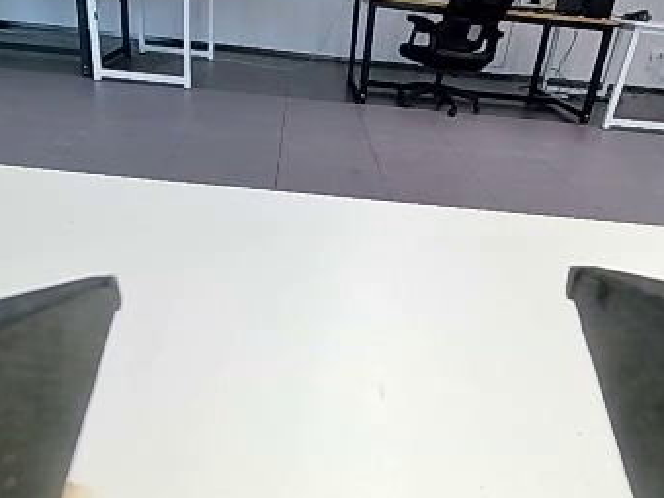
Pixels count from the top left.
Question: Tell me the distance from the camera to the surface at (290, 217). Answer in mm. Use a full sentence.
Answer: The distance between the lens and the surface at (290, 217) is 364 mm.

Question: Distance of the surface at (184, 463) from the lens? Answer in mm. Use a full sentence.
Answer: The camera's distance to the surface at (184, 463) comes out to 202 mm.

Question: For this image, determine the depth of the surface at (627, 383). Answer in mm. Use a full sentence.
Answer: The distance from the camera to the surface at (627, 383) is 82 mm.

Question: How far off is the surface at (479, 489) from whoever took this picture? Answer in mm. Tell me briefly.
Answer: The depth of the surface at (479, 489) is 201 mm.

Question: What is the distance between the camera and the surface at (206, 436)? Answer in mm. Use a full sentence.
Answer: From where the picture was taken, the surface at (206, 436) is about 212 mm away.

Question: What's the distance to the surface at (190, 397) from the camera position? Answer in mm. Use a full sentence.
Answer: The camera sees the surface at (190, 397) at a depth of 228 mm.

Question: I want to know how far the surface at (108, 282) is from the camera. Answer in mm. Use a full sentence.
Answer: The distance between the lens and the surface at (108, 282) is 98 mm.

